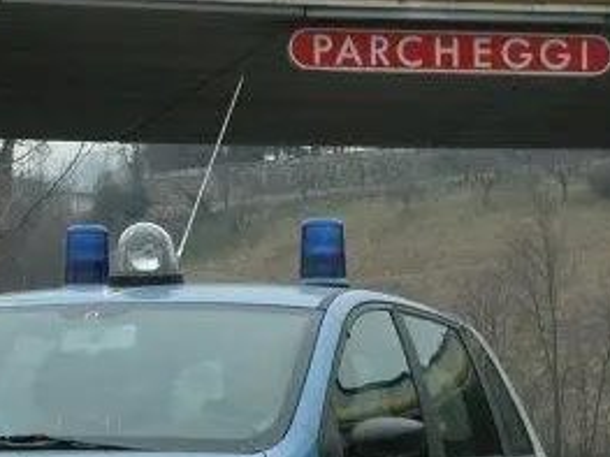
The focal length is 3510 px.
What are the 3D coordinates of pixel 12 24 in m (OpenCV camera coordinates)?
(-2.47, -1.73, 29.70)

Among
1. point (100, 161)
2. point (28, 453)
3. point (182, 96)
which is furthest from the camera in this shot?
point (100, 161)

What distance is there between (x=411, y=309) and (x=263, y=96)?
2293 centimetres

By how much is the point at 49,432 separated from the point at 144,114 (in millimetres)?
26176

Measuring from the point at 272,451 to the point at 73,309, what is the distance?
115 centimetres

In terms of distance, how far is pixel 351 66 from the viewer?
1162 inches

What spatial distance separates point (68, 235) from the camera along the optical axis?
11745 mm

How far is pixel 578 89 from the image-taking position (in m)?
34.1

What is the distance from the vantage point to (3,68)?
32479 millimetres

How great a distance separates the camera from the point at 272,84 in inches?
1318

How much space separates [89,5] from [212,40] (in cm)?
248

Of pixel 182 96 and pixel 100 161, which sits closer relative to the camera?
pixel 182 96

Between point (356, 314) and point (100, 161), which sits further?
point (100, 161)

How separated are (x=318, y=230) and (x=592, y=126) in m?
25.7

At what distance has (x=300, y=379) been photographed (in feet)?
33.2

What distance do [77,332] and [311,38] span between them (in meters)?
19.2

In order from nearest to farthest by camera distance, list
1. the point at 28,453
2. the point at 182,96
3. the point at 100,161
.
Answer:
the point at 28,453 < the point at 182,96 < the point at 100,161

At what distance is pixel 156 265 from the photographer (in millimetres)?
11051

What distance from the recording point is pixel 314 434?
995 cm

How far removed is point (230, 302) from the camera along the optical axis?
421 inches

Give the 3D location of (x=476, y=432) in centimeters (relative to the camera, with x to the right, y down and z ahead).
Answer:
(57, 68, 1167)

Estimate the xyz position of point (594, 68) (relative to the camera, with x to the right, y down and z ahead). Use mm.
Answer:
(2489, -1374, 30214)

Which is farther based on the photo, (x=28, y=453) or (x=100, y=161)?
(x=100, y=161)
